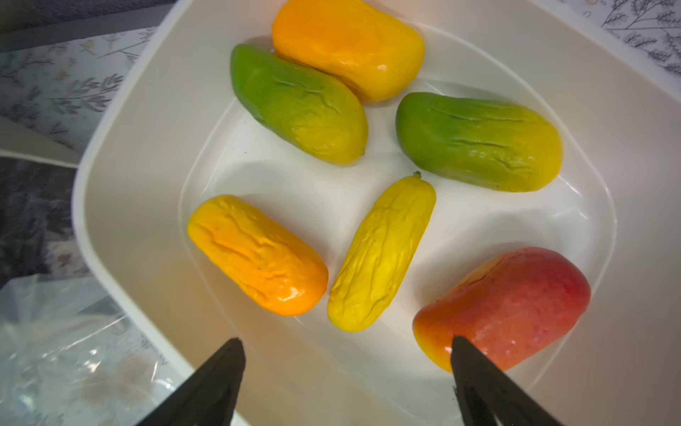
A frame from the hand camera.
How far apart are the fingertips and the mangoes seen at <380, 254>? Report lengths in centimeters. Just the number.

8.0

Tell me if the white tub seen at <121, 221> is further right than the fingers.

no

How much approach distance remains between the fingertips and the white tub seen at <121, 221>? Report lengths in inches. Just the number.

3.4

